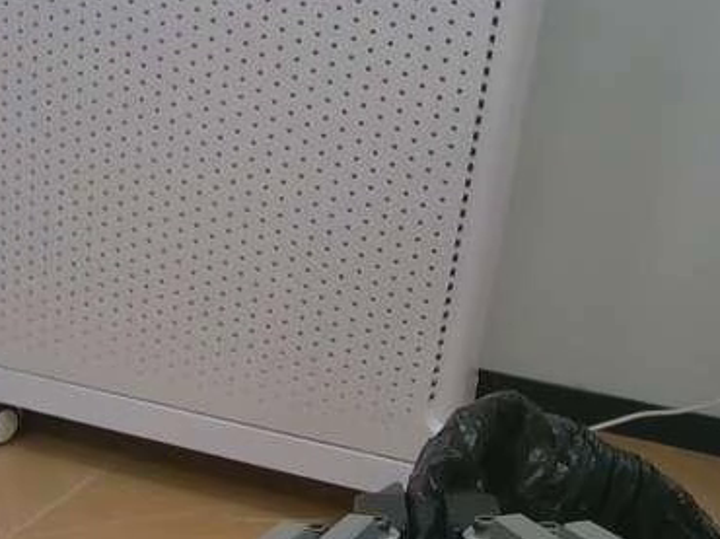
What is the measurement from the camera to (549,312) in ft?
3.858

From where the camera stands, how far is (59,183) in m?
0.807

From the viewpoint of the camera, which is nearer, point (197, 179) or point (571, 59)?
point (197, 179)

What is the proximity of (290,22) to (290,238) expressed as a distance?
0.196 metres

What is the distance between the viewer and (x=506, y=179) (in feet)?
2.424

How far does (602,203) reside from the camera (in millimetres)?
1131

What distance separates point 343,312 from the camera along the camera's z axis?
749 millimetres

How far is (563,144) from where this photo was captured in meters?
1.133

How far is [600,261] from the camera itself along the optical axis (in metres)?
1.144

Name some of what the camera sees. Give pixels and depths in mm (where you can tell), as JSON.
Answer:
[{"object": "trash bin", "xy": [538, 460]}, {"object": "perforated white cabinet", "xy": [246, 148], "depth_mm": 746}]

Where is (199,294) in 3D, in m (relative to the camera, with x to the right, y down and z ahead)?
(-0.163, 0.027, 0.787)

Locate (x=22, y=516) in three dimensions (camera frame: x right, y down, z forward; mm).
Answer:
(-336, 246, 753)

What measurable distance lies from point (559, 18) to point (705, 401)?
0.604 metres

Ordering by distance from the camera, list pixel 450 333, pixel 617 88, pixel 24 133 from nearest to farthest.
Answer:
pixel 450 333, pixel 24 133, pixel 617 88

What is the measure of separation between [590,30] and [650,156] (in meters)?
0.198

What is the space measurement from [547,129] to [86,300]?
0.688 m

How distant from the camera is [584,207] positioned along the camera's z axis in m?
1.139

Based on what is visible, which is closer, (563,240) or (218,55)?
(218,55)
